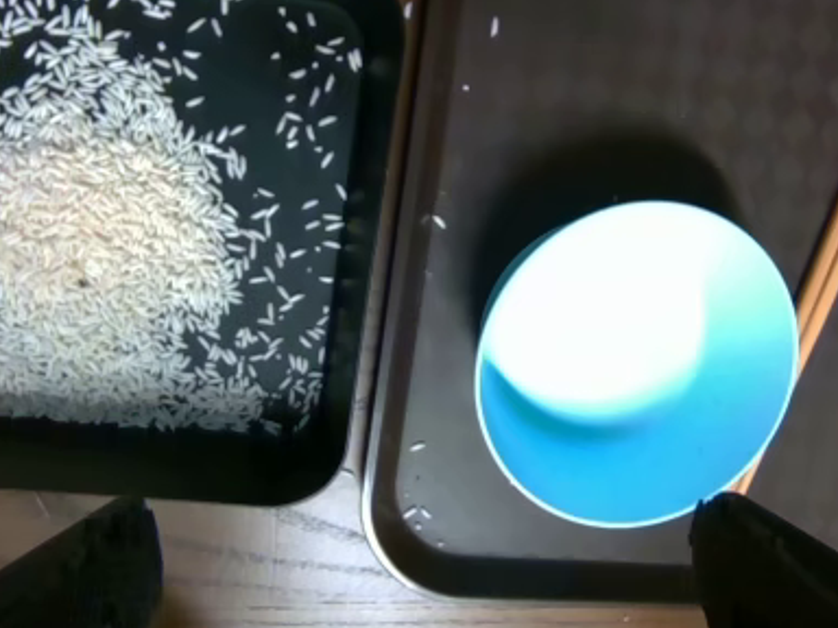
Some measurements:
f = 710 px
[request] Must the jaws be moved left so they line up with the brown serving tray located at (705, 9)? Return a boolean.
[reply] false
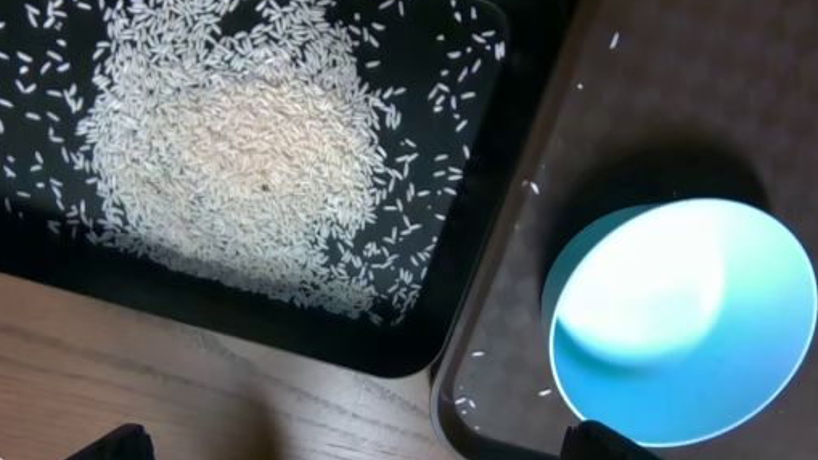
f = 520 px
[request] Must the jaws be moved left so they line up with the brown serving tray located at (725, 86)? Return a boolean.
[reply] false
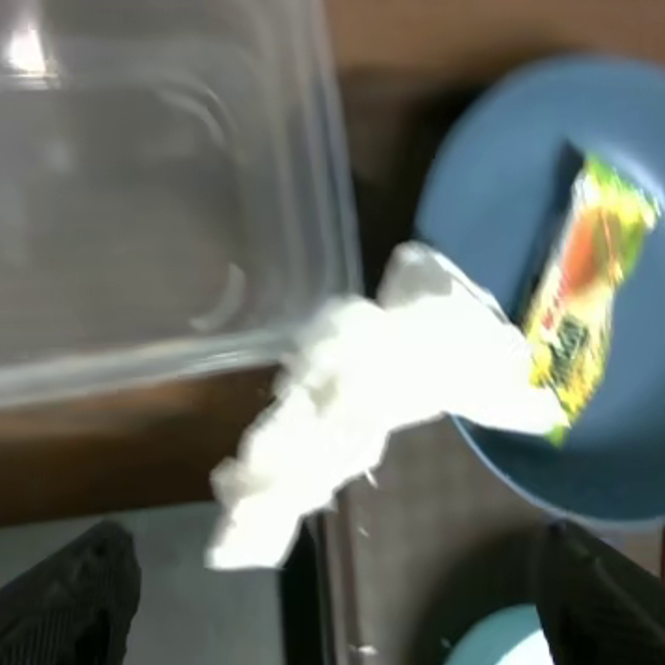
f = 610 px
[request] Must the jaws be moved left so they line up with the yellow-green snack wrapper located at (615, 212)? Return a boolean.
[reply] false
